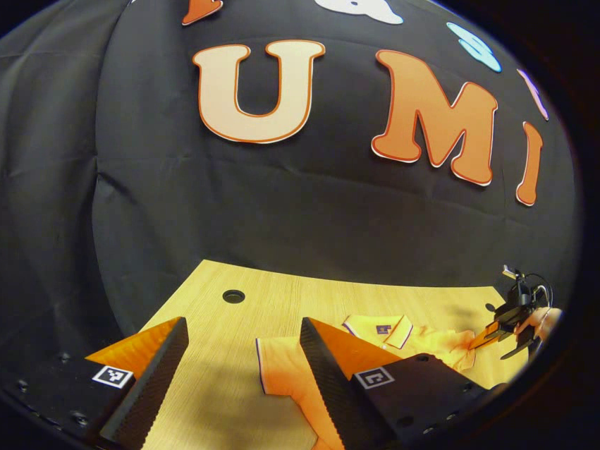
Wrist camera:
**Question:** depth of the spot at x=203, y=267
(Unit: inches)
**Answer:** 24.2 inches.

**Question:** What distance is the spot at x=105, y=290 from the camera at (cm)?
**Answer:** 50.2 centimeters.

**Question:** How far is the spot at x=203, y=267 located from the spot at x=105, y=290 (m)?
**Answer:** 0.368 meters.

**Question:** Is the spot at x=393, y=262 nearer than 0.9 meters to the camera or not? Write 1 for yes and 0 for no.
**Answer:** 1

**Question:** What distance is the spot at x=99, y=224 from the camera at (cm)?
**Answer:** 45.3 centimeters.

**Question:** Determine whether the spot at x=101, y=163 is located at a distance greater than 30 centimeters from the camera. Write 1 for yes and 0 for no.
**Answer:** 1

